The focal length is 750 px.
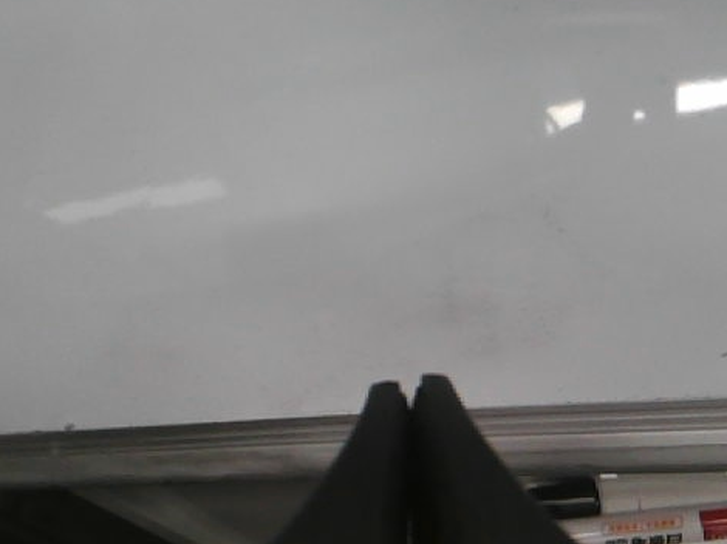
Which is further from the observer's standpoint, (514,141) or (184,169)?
(184,169)

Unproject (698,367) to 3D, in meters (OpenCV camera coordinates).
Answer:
(0.087, 0.025, 0.194)

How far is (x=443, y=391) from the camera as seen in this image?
10.9 centimetres

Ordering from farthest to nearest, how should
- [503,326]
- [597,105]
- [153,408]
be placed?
[153,408] → [503,326] → [597,105]

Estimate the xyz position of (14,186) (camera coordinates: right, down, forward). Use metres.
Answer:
(-0.111, -0.028, 0.250)

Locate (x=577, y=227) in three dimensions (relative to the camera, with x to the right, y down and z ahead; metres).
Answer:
(0.056, -0.011, 0.195)

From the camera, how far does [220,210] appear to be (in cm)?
22.9

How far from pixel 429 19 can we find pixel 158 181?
96mm

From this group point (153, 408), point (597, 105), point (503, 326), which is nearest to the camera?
point (597, 105)

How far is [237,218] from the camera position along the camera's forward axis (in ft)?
0.75

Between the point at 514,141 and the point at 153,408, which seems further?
the point at 153,408

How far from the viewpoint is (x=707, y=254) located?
0.608 ft

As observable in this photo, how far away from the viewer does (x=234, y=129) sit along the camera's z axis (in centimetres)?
22.0

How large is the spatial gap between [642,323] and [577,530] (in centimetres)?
6.3

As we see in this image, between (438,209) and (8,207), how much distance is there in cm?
14.2

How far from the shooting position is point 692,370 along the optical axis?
0.20 m

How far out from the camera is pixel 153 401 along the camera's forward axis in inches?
10.07

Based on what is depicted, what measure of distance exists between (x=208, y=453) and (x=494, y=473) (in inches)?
7.14

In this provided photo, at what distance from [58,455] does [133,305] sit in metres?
0.06

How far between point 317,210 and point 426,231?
3.3cm

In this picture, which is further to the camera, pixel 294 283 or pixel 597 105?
pixel 294 283

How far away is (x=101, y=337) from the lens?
25.6 cm

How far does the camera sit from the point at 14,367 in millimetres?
272
